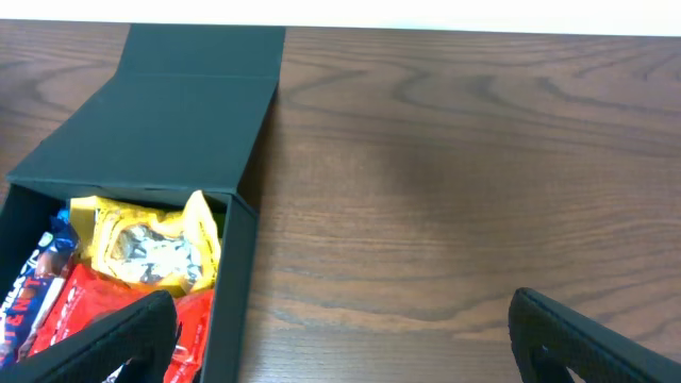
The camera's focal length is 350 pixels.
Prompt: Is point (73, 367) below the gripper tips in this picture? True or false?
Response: True.

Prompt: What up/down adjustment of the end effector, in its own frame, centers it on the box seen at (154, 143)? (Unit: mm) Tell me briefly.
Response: Go 22 millimeters down.

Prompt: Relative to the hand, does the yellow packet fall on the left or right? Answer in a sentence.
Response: In this image, the yellow packet sits on the gripper's left.

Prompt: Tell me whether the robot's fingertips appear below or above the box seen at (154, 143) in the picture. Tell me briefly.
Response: In the picture, the robot's fingertips are below the box seen at (154, 143).

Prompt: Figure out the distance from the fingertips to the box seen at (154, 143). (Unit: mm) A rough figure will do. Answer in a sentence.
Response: The distance separating the box from the fingertips is 294 millimeters.

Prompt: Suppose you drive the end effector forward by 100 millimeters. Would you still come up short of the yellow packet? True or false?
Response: true

